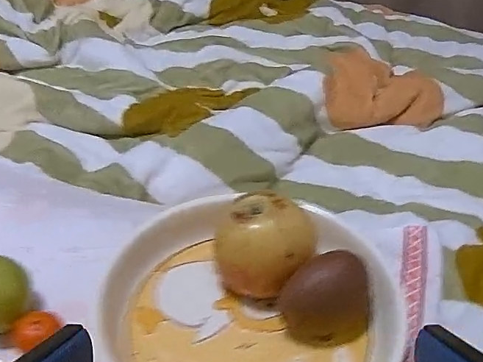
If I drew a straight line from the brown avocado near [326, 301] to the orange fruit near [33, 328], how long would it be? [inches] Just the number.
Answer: 7.4
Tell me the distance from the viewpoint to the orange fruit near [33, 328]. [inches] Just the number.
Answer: 12.8
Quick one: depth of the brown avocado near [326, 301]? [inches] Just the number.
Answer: 13.2
